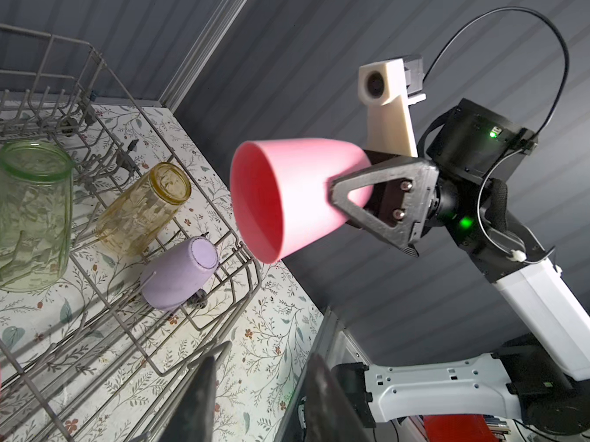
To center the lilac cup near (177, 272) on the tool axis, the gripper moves 4.4in to the left and 6.6in down.
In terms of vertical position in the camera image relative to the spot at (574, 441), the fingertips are further up.
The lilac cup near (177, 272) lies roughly 12.6in from the fingertips.
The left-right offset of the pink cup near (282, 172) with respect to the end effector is 0.6in to the right.
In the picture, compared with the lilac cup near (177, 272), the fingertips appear lower.
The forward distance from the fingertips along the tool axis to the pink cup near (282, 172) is 4.6in.
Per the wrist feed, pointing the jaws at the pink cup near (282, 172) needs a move up.
